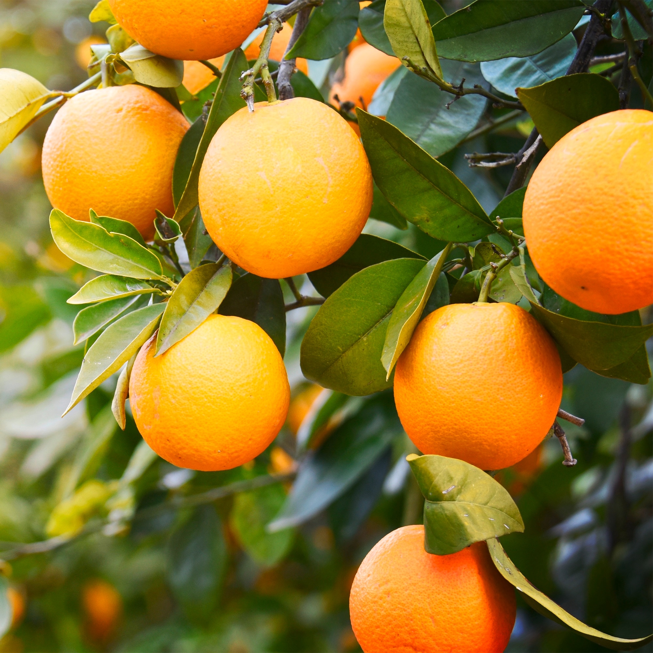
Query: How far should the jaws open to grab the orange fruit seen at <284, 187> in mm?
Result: approximately 74 mm
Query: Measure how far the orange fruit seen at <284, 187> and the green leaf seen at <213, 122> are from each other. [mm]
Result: approximately 64 mm
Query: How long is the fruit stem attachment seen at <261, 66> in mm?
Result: approximately 41 mm
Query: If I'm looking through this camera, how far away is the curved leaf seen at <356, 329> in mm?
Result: approximately 421 mm
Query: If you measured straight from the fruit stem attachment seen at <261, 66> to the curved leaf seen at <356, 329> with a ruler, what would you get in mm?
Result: approximately 120 mm
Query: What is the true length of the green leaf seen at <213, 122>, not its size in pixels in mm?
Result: approximately 82 mm
